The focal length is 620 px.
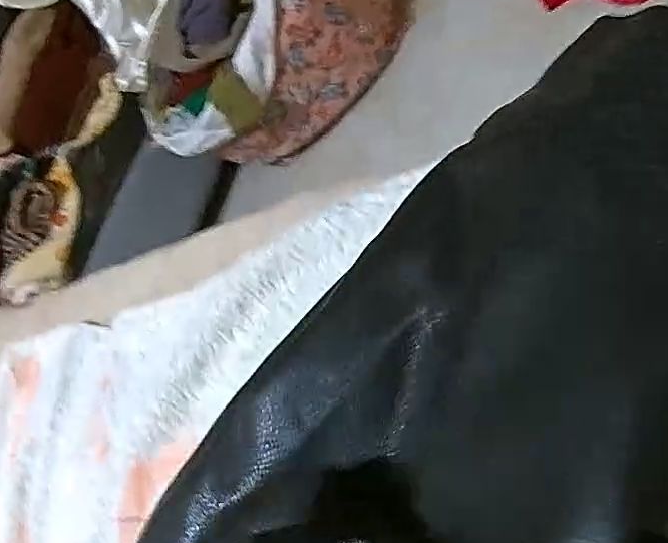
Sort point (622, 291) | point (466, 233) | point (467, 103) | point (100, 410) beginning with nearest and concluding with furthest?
point (622, 291), point (466, 233), point (100, 410), point (467, 103)

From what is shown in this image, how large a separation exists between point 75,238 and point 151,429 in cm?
128.0

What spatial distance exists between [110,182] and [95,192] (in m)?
0.05

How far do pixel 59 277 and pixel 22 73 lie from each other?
1.823ft

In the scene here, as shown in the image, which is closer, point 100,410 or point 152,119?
point 100,410

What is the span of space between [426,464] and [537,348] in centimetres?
2.8

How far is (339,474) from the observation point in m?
0.11

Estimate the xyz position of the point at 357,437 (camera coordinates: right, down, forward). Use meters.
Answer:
(0.004, 0.031, 0.114)

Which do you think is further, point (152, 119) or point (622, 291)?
point (152, 119)

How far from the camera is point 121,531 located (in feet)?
0.78

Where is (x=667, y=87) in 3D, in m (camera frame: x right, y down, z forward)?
(0.065, -0.039, 0.107)

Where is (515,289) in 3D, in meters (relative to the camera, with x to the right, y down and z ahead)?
(0.032, 0.003, 0.105)

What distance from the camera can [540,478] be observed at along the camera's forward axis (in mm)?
90

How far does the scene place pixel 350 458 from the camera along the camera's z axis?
0.11 metres

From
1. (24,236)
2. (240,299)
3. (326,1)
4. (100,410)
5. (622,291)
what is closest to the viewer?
(622,291)

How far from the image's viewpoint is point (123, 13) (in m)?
1.43

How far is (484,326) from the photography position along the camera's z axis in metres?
0.11

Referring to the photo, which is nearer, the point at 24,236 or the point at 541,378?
the point at 541,378

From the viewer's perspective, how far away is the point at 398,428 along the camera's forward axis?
0.11 m

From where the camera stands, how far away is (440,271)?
11.6 cm

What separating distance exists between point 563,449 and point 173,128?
4.494 ft

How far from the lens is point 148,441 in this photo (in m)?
0.24

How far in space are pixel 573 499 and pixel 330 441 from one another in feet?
0.16
